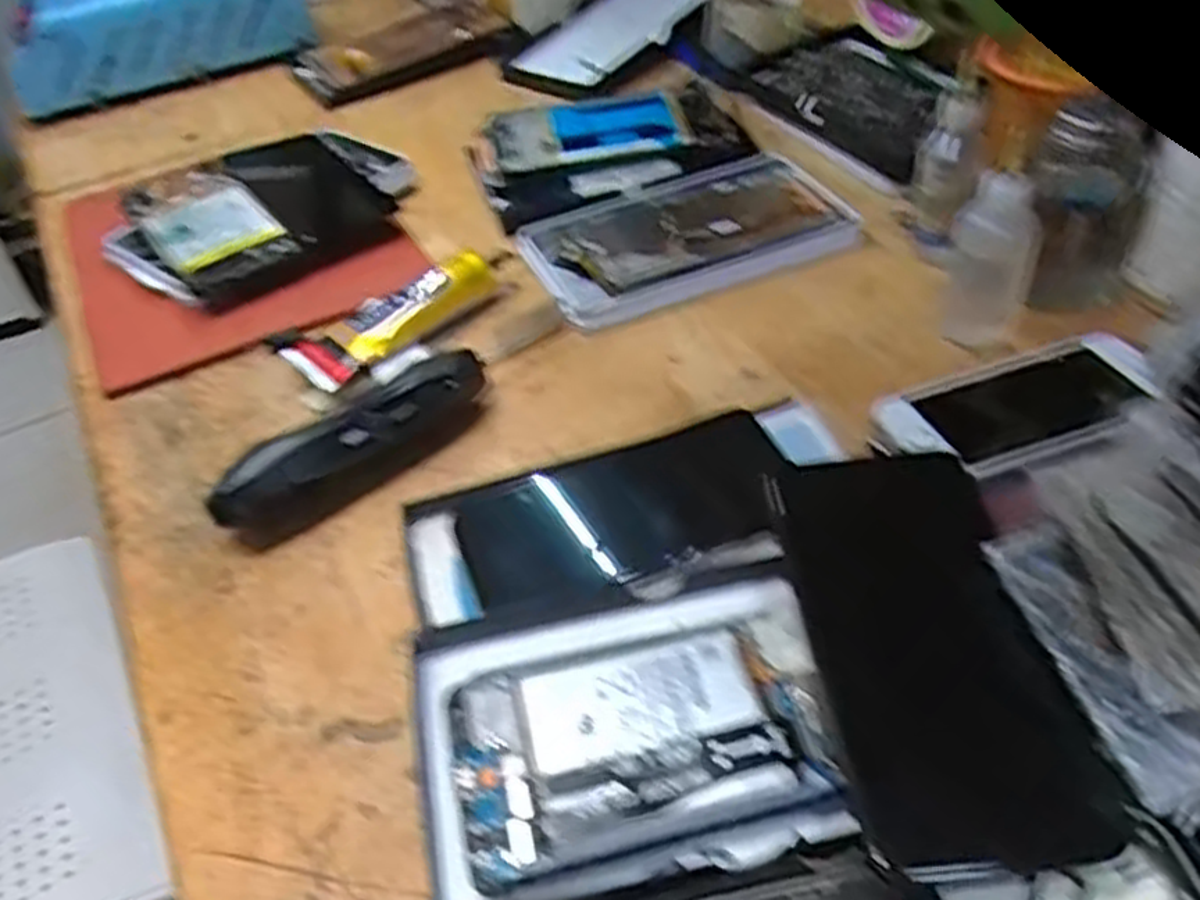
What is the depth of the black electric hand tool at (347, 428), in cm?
46.2
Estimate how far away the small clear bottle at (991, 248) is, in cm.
48.2
